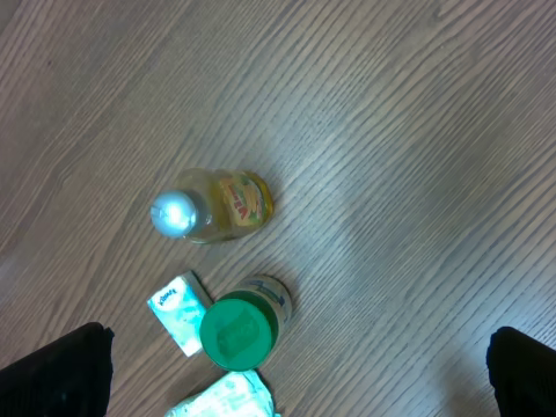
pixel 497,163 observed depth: 341 mm
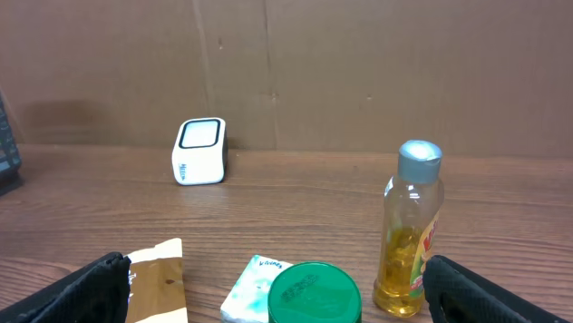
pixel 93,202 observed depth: 500 mm
